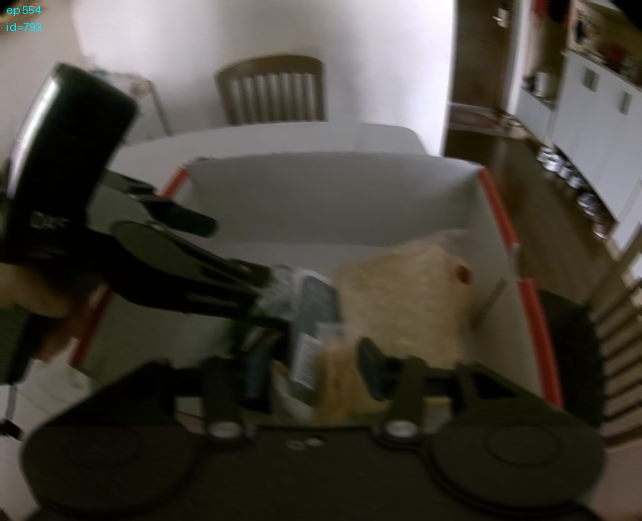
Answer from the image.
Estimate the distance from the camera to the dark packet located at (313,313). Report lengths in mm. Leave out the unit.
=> 197
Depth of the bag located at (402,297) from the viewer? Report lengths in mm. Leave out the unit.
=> 176
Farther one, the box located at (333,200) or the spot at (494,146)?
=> spot at (494,146)
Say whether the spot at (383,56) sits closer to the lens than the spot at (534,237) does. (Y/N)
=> Y
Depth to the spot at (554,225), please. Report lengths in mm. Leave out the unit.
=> 1337
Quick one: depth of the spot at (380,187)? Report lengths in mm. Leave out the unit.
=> 254
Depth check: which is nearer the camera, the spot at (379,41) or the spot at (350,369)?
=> spot at (350,369)
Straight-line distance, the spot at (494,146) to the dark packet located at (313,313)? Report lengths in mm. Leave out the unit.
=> 2423
